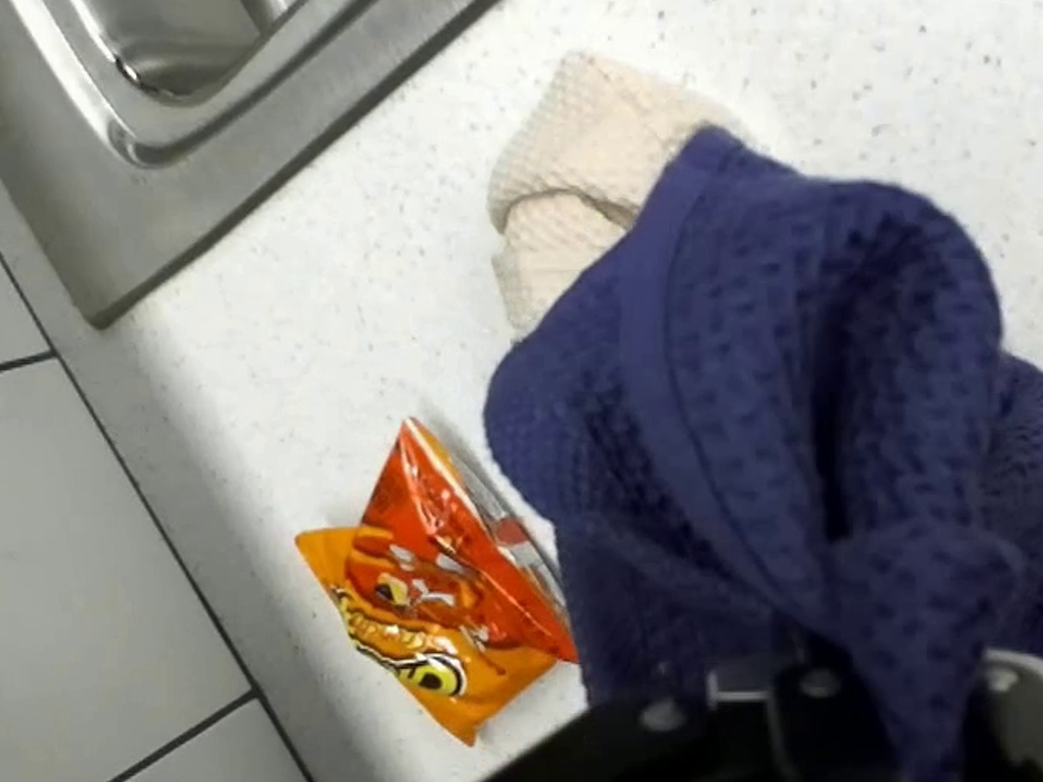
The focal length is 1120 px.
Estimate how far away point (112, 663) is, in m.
0.538
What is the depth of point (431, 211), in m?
0.439
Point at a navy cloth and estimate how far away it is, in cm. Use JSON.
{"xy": [798, 464], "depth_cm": 13.4}
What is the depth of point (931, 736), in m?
0.124
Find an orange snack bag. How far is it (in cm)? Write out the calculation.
Pixel: (438, 579)
Edges: (364, 513), (537, 676)
Apparent span = √((537 - 364)² + (676 - 513)²) = 238 px
Actual span ≈ 9.7 cm
Depth = focal length × actual span / apparent span = 1120 × 9.7 / 238 = 45.6 cm
